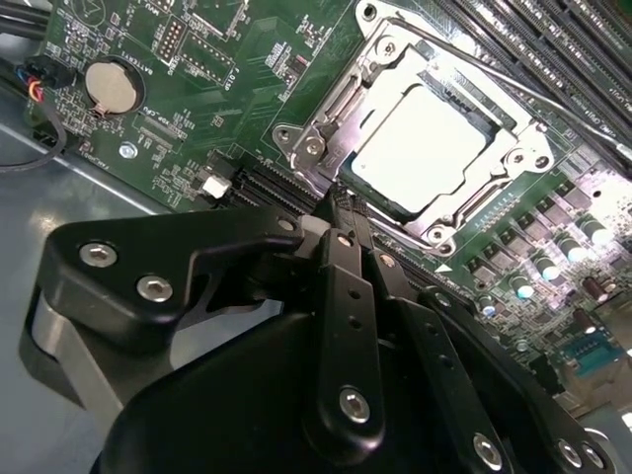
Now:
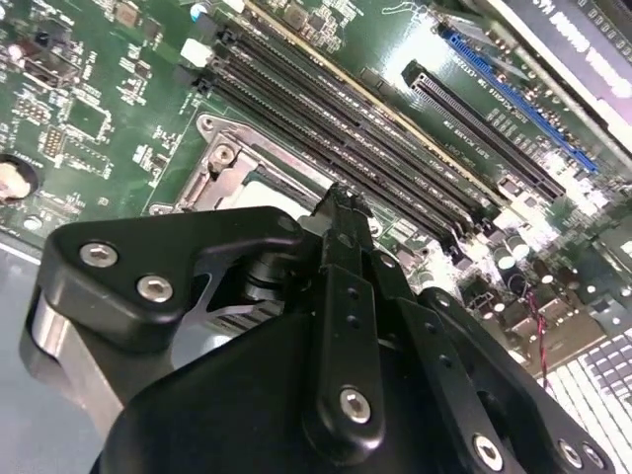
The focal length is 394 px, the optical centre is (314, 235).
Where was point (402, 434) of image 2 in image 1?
on the gripper
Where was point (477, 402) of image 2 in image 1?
on the gripper
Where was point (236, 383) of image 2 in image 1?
on the gripper
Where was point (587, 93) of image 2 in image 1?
out of view
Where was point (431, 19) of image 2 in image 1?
out of view
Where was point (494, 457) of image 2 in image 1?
on the gripper
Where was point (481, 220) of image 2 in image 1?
out of view
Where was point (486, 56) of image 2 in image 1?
out of view
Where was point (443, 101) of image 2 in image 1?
out of view
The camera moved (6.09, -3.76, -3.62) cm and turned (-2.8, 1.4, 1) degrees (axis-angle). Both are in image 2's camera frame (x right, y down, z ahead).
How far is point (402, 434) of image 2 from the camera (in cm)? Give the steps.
In image 1: it moves with the camera, so can't triangulate
Depth ~ 6.8 cm
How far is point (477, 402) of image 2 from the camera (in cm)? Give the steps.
In image 1: it moves with the camera, so can't triangulate
Depth ~ 7.5 cm
